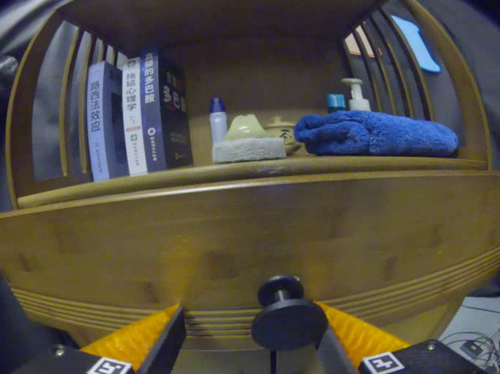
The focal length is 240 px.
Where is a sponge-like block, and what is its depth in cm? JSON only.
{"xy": [248, 149], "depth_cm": 20.5}
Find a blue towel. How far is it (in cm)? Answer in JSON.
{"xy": [348, 132], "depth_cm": 19.9}
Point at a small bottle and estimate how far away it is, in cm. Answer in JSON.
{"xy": [219, 116], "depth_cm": 38.5}
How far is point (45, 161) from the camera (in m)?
0.230
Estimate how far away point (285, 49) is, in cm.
42.3
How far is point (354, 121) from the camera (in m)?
0.193
